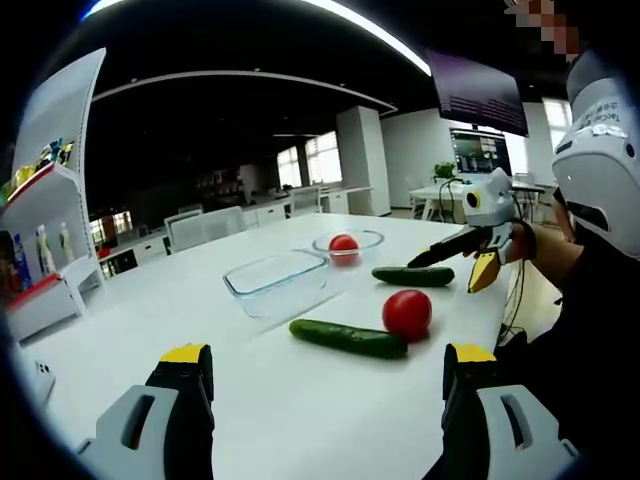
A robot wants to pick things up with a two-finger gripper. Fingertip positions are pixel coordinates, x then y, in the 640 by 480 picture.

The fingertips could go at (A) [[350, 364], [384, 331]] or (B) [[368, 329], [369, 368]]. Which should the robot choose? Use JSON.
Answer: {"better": "B", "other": "finger_hits_object"}

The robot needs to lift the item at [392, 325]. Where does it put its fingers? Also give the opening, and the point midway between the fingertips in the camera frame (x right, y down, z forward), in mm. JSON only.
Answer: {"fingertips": [[361, 326], [363, 372]], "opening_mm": 83, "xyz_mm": [45, 130, 237]}

